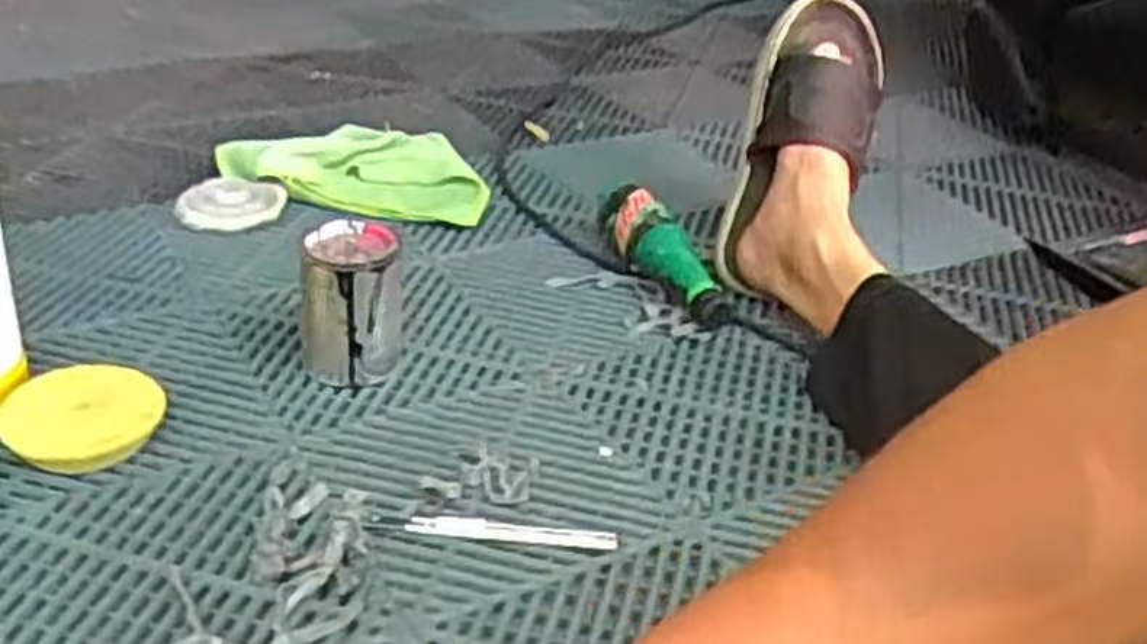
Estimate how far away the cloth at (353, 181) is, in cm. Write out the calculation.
Opposite edges: (214, 159), (487, 185)
Physical size ≈ 27.1 cm
Size in the image = √((487 − 214)² + (185 − 159)²) = 274 px
Focal length ≈ 1120 px
Depth = focal length × physical size ÷ size in the image = 1120 × 27.1 ÷ 274 = 110.8 cm
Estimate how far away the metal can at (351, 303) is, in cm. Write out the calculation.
Opposite edges: (351, 218), (351, 387)
Physical size ≈ 12.5 cm
Size in the image = 387 − 218 = 169 px
Depth = focal length × physical size ÷ size in the image = 1120 × 12.5 ÷ 169 = 82.8 cm
